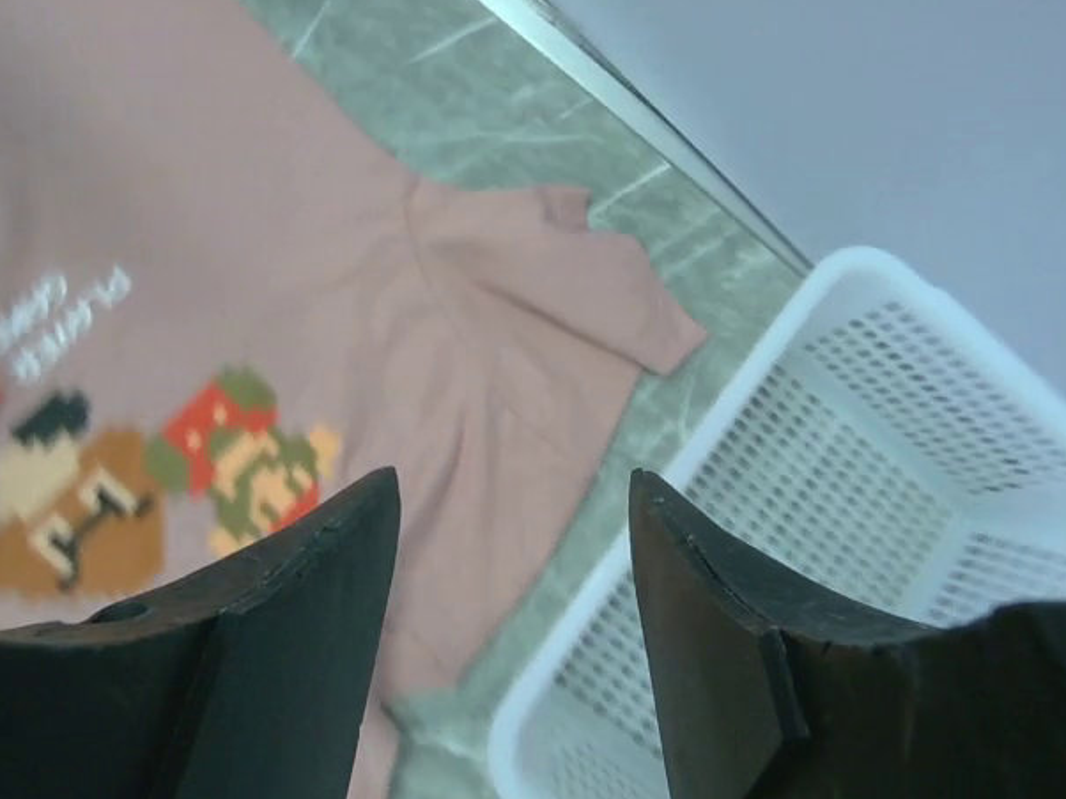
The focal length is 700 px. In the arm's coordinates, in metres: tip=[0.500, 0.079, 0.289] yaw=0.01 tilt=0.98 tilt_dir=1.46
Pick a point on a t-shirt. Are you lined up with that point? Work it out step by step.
T-shirt: at (225, 314)
Where the gripper would land if lowered straight down: (451, 473)
Gap right in the picture ≈ -0.134 m
Gap up in the picture ≈ 0.093 m
Picture right, in the arm's axes = (cos(yaw), sin(yaw)) = (cos(0.01), sin(0.01)) = (1.000, 0.010)
Picture up, in the arm's axes = (-sin(yaw), cos(yaw)) = (-0.010, 1.000)
Move = gap right · picture right + gap up · picture up = -0.134 · (1.000, 0.010) + 0.093 · (-0.010, 1.000) = (-0.135, 0.092) m
New position = tip + move = (0.500, 0.079) + (-0.135, 0.092) = (0.365, 0.171) m
Length of the move = √((-0.135)² + 0.092²) = 0.163 m
Lined up (within 0.02 m)? 0.163 ≥ 0.02, so no
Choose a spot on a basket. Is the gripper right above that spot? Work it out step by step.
Basket: at (882, 449)
Where the gripper would land if lowered straight down: (451, 473)
Gap right in the picture ≈ 0.294 m
Gap up in the picture ≈ 0.018 m
Picture right, in the arm's axes = (cos(yaw), sin(yaw)) = (cos(0.01), sin(0.01)) = (1.000, 0.010)
Picture up, in the arm's axes = (-sin(yaw), cos(yaw)) = (-0.010, 1.000)
Move = gap right · picture right + gap up · picture up = 0.294 · (1.000, 0.010) + 0.018 · (-0.010, 1.000) = (0.294, 0.021) m
New position = tip + move = (0.500, 0.079) + (0.294, 0.021) = (0.794, 0.100) m
Length of the move = √(0.294² + 0.021²) = 0.295 m
Lined up (within 0.02 m)? 0.295 ≥ 0.02, so no
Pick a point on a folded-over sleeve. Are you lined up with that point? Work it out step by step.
Folded-over sleeve: at (560, 307)
Where the gripper would land if lowered straight down: (451, 473)
Gap right in the picture ≈ 0.068 m
Gap up in the picture ≈ 0.106 m
Picture right, in the arm's axes = (cos(yaw), sin(yaw)) = (cos(0.01), sin(0.01)) = (1.000, 0.010)
Picture up, in the arm's axes = (-sin(yaw), cos(yaw)) = (-0.010, 1.000)
Move = gap right · picture right + gap up · picture up = 0.068 · (1.000, 0.010) + 0.106 · (-0.010, 1.000) = (0.067, 0.107) m
New position = tip + move = (0.500, 0.079) + (0.067, 0.107) = (0.567, 0.186) m
Length of the move = √(0.067² + 0.107²) = 0.126 m
Lined up (within 0.02 m)? 0.126 ≥ 0.02, so no
